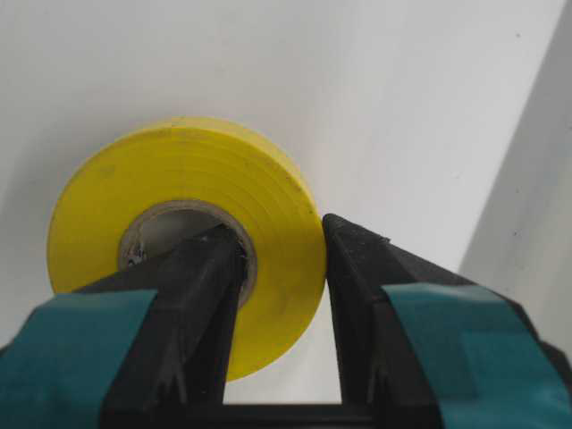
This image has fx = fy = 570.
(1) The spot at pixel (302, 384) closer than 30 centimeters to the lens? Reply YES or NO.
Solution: YES
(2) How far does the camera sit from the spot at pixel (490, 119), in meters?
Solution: 0.173 meters
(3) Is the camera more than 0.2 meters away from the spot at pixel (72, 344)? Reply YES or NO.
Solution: NO
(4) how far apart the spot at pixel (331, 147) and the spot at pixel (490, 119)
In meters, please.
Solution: 0.049 meters
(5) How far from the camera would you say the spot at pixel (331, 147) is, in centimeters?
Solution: 17.4 centimeters
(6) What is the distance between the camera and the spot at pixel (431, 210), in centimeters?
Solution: 17.8 centimeters
